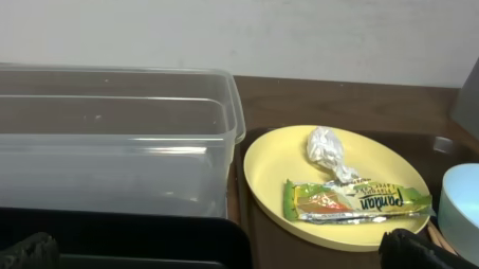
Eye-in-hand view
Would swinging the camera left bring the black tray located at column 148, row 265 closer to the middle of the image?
Yes.
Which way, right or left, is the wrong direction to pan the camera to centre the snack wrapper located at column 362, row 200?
Left.
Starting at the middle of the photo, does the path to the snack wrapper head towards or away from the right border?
Towards.
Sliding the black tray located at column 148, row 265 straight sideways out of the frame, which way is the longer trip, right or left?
Right.
